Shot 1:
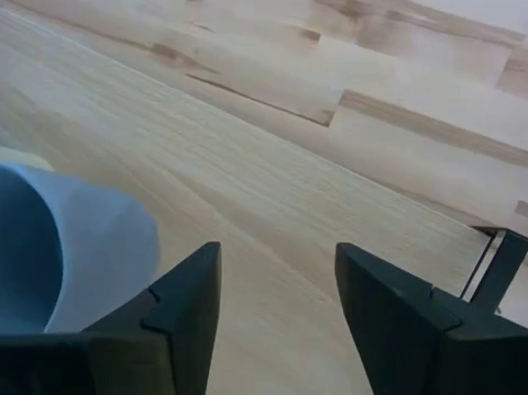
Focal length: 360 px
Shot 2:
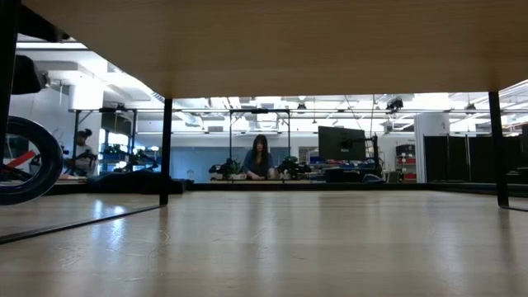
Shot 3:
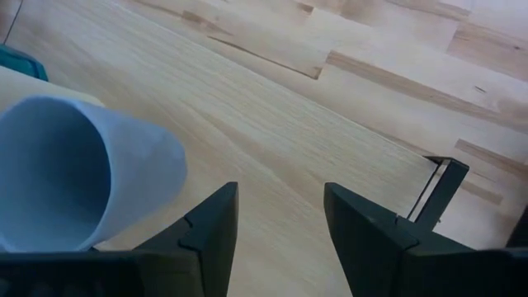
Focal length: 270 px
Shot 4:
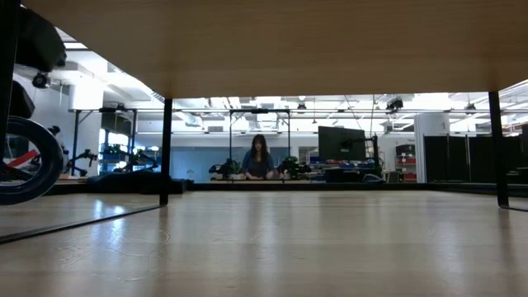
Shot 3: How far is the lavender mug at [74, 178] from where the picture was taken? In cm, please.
The lavender mug at [74, 178] has a depth from the camera of 18.9 centimeters.
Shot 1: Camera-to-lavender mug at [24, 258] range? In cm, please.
The lavender mug at [24, 258] appears at a camera distance of 19.9 centimeters.
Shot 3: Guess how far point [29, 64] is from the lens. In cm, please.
Measured from the camera, point [29, 64] is 24.7 centimeters away.
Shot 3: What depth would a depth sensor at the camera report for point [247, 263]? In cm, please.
Seen from the camera, point [247, 263] lies at a depth of 21.9 centimeters.
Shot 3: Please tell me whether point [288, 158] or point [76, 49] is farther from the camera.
Of point [288, 158] and point [76, 49], the more remote from the camera is point [76, 49].
